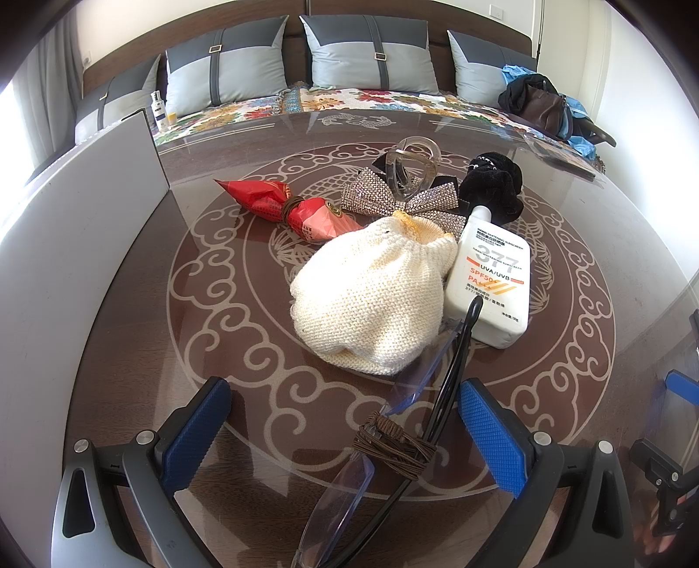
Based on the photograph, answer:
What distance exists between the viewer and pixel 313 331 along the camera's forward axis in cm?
10.2

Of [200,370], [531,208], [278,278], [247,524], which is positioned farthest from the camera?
[531,208]

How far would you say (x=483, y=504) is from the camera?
0.261ft

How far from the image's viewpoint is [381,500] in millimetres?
85

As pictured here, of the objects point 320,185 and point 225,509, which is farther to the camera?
point 320,185

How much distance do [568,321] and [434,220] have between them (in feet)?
0.38

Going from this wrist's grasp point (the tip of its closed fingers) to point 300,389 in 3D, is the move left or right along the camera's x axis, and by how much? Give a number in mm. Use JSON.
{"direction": "left", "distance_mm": 18}

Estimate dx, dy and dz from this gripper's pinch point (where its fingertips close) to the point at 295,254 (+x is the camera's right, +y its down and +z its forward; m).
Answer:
(-0.029, -0.065, 0.033)

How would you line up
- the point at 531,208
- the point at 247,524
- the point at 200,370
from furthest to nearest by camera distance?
1. the point at 531,208
2. the point at 200,370
3. the point at 247,524

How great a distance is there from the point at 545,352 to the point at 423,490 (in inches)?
4.03

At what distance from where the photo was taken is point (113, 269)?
0.504 ft

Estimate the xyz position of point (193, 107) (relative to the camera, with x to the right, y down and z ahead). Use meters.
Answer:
(-0.606, -0.796, 0.754)

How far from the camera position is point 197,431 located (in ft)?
0.25

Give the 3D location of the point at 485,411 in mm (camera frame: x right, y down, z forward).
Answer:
(51, 39, 81)

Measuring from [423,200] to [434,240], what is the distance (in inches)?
1.27

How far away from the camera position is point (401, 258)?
0.10 m

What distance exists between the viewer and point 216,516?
77mm

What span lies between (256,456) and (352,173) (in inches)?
9.02

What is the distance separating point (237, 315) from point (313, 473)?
8.8 cm

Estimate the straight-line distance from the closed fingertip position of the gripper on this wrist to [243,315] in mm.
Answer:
60

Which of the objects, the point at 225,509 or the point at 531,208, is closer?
the point at 225,509

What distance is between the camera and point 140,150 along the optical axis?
166 mm

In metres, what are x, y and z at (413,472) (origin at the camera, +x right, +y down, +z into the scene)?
(0.026, 0.063, 0.083)

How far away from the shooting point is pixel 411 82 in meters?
0.83

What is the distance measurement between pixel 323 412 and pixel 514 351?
4.11 inches

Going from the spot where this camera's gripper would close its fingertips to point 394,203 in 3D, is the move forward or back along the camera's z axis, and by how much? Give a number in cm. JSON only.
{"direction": "forward", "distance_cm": 3.0}

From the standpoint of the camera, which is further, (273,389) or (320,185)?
(320,185)
